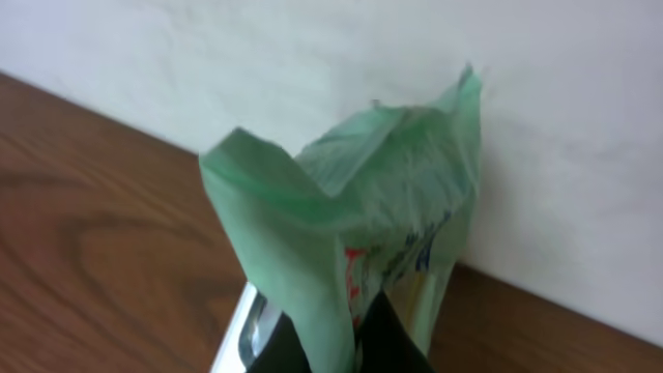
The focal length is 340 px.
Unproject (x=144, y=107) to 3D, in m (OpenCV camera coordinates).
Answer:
(-0.155, -0.066, 0.282)

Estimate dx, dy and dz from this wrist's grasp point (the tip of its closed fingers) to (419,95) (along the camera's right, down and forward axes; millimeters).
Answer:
(47, -81, 79)

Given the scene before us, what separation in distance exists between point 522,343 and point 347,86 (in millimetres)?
232

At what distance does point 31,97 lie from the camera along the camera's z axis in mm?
327

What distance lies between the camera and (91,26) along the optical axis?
9.07 inches

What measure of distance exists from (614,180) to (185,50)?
253 millimetres

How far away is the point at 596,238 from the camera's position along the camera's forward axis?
0.200 m

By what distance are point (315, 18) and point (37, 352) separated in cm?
26.6

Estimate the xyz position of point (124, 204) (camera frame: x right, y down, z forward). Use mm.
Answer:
(-169, 16, 277)

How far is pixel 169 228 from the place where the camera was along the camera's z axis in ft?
0.887

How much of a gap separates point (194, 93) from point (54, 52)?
13.8 cm

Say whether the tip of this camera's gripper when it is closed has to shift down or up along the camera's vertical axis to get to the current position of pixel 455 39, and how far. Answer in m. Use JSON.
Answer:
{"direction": "up", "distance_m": 0.098}

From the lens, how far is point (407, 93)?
17.6 centimetres

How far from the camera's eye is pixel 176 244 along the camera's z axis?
26.4 cm

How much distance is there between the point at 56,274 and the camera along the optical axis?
0.241 m

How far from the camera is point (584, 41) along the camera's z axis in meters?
0.128

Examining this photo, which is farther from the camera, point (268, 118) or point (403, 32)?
point (268, 118)

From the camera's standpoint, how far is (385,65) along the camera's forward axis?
0.168 meters

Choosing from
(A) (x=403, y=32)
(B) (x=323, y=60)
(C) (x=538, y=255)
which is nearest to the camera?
(A) (x=403, y=32)

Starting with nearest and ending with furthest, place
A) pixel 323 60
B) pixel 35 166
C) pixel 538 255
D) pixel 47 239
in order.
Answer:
pixel 323 60, pixel 538 255, pixel 47 239, pixel 35 166

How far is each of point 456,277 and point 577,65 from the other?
188 mm

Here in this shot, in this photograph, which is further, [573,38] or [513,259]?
[513,259]

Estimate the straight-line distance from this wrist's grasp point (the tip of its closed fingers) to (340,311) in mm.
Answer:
25

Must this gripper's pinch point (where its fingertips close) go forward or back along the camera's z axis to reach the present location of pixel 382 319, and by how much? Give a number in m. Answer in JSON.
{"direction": "back", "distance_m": 0.026}

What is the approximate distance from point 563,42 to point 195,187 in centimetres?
27.1

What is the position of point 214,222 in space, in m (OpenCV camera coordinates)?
(-0.094, 0.031, 0.278)

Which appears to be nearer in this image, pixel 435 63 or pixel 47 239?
pixel 435 63
